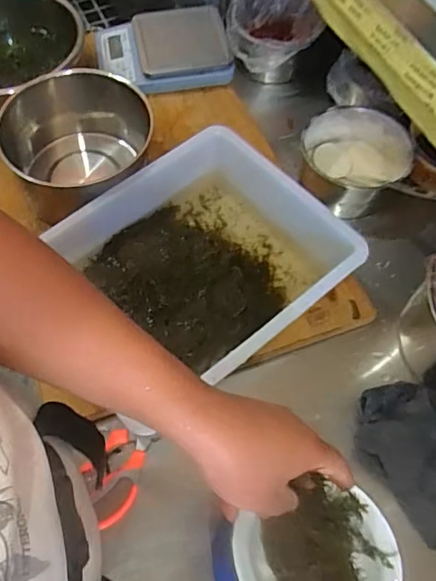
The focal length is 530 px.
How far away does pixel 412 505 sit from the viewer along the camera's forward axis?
65.2 centimetres

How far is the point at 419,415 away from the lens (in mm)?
651

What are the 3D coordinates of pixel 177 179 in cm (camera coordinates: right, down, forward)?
(-6.3, -15.8, 74.1)

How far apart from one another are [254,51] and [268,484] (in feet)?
2.455

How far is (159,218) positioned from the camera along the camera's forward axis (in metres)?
0.753

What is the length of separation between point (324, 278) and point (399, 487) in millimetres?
250

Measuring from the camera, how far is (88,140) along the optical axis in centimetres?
81.8

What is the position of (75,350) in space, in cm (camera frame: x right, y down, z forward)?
(-9.9, 4.0, 35.2)

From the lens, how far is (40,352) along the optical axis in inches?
13.68

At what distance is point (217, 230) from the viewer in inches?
29.70

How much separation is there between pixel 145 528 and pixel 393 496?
28.4 centimetres

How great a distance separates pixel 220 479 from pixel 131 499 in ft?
0.902

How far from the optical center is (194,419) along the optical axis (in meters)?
0.373

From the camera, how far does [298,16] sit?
3.191 ft

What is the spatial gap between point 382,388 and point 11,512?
1.732 feet

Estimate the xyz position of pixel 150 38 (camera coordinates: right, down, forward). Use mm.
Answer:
(-131, -466, 946)

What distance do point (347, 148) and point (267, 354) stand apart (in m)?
0.373

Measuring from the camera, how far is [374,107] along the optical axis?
2.782 ft
